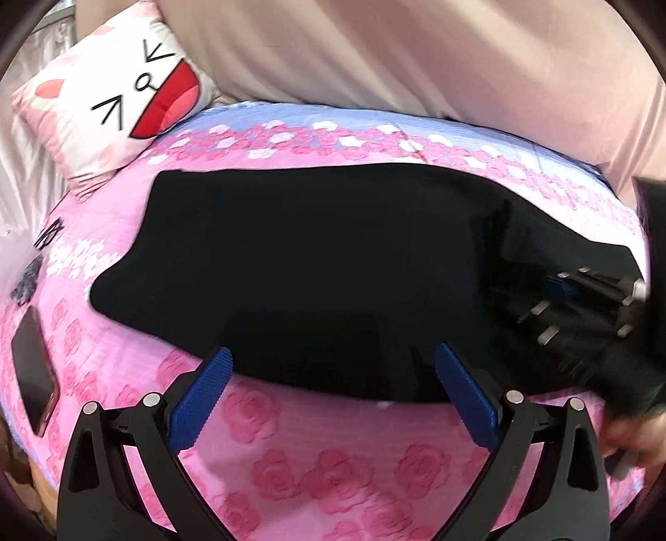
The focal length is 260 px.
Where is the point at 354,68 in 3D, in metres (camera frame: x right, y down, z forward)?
(0.038, -0.342, 0.330)

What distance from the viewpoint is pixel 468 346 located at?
0.138m

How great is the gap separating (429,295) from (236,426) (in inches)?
5.68

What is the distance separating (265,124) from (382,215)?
0.321 metres

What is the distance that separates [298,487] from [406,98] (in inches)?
20.85

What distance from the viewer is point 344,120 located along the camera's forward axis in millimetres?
381

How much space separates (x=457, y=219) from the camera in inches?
7.28

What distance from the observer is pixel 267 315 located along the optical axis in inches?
5.70

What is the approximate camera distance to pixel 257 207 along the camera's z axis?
18.4cm

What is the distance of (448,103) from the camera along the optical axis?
35.2cm

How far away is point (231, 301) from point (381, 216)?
119 mm

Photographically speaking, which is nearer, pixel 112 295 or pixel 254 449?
pixel 254 449

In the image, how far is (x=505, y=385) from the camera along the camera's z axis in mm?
117

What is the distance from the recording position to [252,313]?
14.4 cm

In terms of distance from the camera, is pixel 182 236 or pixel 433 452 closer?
pixel 433 452

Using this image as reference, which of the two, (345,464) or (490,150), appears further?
(490,150)

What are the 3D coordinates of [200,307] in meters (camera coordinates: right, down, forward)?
(-0.082, 0.022, 0.145)

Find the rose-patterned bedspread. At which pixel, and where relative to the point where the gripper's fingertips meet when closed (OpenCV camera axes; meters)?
[333, 466], offset (0.001, 0.073, -0.018)
